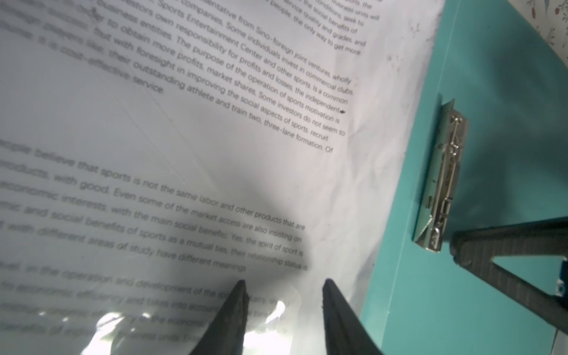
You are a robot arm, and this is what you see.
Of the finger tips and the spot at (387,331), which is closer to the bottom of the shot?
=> The spot at (387,331) is closer to the bottom edge than the finger tips.
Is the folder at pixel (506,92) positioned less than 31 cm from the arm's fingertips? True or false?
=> true
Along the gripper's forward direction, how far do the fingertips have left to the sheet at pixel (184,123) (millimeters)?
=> 30 mm or so.
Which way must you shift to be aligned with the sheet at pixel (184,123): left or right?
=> Left, as far as I can tell.
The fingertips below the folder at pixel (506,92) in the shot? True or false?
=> True.
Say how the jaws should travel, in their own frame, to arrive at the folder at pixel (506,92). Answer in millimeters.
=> Move the gripper 192 mm to the right, 73 mm up and 118 mm forward.
